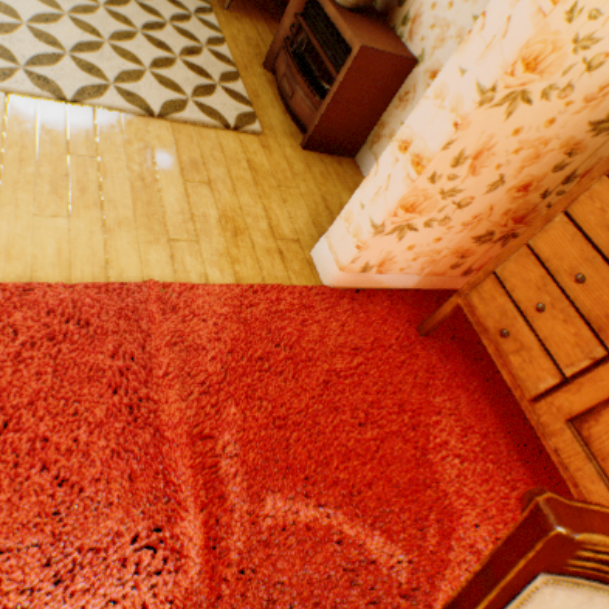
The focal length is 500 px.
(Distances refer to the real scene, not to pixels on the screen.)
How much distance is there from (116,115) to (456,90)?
2.12 metres

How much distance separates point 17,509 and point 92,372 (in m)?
0.53

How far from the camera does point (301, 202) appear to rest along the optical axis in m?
3.35

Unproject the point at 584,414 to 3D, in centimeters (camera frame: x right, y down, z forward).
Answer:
(113, 42, 228)

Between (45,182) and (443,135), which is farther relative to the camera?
(45,182)

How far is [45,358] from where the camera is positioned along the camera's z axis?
197cm

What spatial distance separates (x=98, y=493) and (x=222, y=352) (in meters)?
0.80

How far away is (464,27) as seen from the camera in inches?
120

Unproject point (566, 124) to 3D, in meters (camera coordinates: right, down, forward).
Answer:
(1.20, -0.85, 2.35)

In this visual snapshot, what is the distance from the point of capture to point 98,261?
92.5 inches

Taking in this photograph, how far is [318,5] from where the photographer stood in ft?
11.9

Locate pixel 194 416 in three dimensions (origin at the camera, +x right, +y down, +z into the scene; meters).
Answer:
(-0.48, 0.46, 2.15)

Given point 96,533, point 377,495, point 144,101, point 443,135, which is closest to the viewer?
point 96,533

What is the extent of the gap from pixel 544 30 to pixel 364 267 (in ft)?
4.75

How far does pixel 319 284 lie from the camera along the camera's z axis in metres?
2.97

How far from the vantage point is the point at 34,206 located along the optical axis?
92.3 inches

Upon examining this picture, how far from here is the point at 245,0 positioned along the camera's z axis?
16.5 feet

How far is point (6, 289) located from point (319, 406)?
4.97 feet

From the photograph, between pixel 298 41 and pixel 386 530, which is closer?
pixel 386 530

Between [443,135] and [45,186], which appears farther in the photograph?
[45,186]

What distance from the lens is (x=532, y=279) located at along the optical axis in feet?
7.89

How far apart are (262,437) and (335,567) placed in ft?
1.75

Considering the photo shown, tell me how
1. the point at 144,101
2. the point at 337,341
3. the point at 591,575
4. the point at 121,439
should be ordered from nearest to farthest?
the point at 591,575 < the point at 121,439 < the point at 337,341 < the point at 144,101
